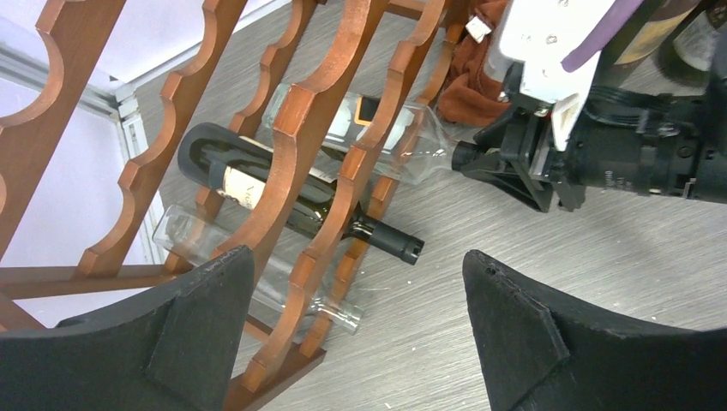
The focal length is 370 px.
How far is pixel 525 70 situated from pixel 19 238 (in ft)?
1.738

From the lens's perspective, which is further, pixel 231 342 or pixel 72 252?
pixel 72 252

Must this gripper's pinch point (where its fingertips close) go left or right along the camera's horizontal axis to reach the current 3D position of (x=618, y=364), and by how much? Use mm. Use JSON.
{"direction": "right", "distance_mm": 42}

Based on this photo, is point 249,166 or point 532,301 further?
point 249,166

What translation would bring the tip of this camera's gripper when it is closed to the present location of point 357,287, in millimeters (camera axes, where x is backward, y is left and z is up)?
(-289, 4, -76)

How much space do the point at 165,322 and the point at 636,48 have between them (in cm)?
37.2

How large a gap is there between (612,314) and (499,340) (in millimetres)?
35

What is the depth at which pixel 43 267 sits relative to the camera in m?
0.330

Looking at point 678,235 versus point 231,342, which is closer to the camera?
point 231,342

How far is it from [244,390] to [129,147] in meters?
0.471

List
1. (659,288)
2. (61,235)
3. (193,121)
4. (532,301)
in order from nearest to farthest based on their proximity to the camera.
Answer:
(532,301)
(659,288)
(61,235)
(193,121)

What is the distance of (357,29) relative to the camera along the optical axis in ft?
0.698

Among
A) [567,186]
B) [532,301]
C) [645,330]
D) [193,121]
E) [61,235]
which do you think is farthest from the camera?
[193,121]

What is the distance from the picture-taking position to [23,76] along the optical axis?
486 mm

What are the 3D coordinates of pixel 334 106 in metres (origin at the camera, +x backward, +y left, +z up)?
(-0.221, 0.017, 0.060)

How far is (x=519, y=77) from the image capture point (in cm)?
17.7

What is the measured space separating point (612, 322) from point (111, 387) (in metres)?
0.094

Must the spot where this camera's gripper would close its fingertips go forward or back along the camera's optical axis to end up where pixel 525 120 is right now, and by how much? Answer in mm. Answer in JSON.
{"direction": "forward", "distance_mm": 85}

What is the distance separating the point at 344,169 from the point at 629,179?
19.0cm

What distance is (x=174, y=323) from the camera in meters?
0.087

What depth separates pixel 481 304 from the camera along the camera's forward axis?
12.2 centimetres

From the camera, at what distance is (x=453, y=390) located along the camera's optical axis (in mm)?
396

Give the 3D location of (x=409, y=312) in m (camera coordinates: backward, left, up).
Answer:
(-0.418, -0.052, -0.118)

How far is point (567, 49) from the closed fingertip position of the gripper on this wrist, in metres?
0.133

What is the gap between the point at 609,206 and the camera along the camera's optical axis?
37.9cm

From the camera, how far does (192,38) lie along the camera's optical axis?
54.9cm

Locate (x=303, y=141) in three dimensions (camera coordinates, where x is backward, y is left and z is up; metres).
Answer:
(-0.203, 0.032, 0.036)
